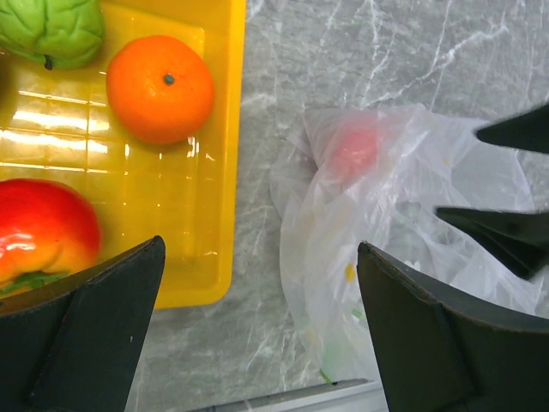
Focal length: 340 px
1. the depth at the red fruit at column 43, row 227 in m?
about 0.19 m
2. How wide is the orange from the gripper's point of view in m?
about 0.07 m
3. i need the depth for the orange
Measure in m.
about 0.22 m
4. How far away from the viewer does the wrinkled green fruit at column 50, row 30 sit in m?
about 0.20 m
